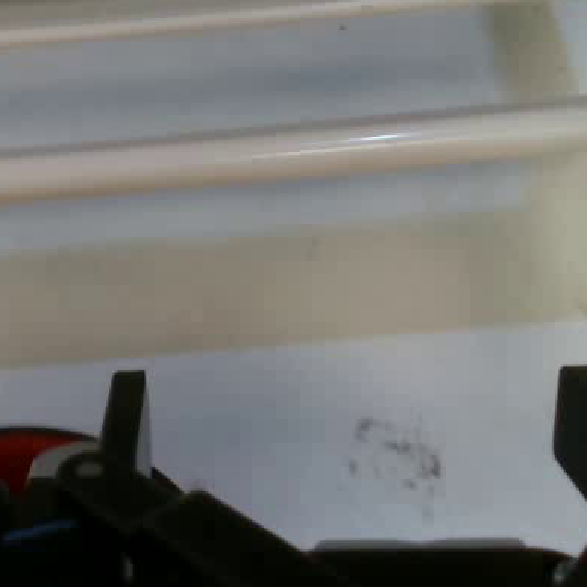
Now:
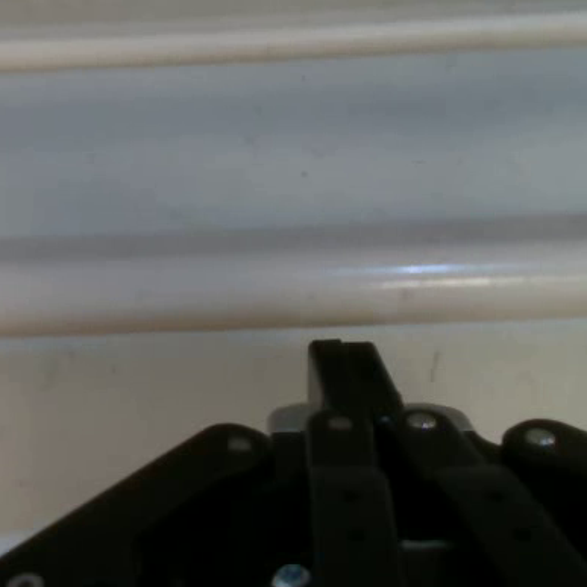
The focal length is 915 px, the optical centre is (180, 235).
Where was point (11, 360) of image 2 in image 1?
[25, 260]
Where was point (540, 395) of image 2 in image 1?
[383, 261]
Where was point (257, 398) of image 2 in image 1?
[194, 274]
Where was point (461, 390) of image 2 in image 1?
[331, 261]
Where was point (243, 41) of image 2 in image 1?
[155, 22]
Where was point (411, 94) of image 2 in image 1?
[302, 70]
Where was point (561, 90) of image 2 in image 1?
[408, 62]
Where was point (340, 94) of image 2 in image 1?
[252, 72]
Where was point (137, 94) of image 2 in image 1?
[105, 79]
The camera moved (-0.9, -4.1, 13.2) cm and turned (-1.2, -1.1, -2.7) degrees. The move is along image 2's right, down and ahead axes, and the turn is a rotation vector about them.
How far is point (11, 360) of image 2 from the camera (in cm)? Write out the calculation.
In image 1: (25, 260)
Lens distortion: small
Corrected for the turn = (25, 260) rotated by (1.2, 1.1, 2.7) degrees = (42, 234)
Shift in y = 234 − 360 = -126 px
Pixels from centre = 234 − 235 = -1 px
Depth = (focal length × move down − pixels from centre × move ahead) / shift = (915 × (-4.1) − (-1) × 13.2) / (-126) = (-3751.5 − (-13.2)) / (-126) = -3738.3 / (-126) = 29.7 cm
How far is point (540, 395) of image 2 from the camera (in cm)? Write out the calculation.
In image 1: (383, 261)
Lens distortion: small
Corrected for the turn = (383, 261) rotated by (1.2, 1.1, 2.7) degrees = (400, 252)
Shift in y = 252 − 395 = -143 px
Pixels from centre = 252 − 235 = 17 px
Depth = (focal length × move down − pixels from centre × move ahead) / shift = (915 × (-4.1) − 17 × 13.2) / (-143) = (-3751.5 − 224.4) / (-143) = -3975.9 / (-143) = 27.8 cm
